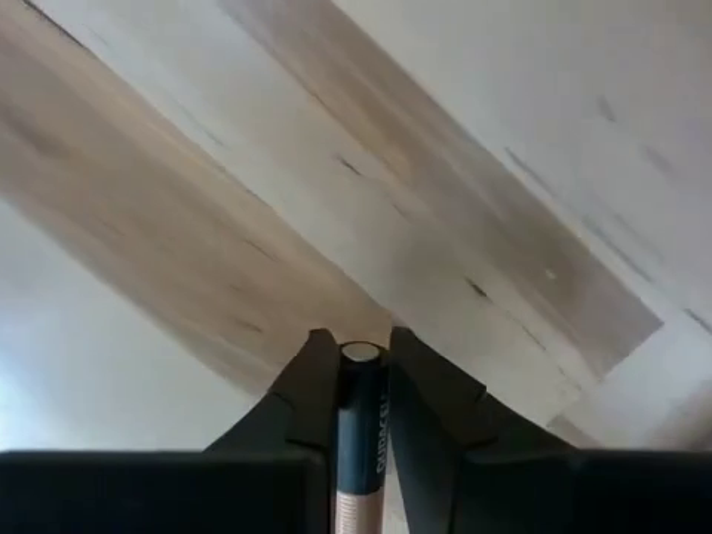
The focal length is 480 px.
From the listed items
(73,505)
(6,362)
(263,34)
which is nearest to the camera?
(73,505)

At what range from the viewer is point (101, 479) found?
1.29 inches

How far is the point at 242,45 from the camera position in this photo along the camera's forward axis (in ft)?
0.340

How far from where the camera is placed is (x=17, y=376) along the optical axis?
0.409ft

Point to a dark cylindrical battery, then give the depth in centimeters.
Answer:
[362,423], 9.4 centimeters

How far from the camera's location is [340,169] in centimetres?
11.1

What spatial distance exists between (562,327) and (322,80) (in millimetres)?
83

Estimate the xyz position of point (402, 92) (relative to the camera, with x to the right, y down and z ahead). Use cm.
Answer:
(1.0, -3.8, 10.7)

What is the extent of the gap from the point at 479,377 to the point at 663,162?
65 mm

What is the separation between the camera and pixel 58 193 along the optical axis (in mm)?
112

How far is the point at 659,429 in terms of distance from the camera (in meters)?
0.130

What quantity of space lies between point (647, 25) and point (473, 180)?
0.153 feet

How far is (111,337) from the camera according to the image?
122 mm

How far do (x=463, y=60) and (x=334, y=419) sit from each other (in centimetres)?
8.1

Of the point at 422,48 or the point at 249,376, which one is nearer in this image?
the point at 422,48

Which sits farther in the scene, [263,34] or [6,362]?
[6,362]

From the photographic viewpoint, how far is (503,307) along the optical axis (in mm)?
121

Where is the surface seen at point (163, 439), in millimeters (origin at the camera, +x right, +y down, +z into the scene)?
(-54, 48, 130)
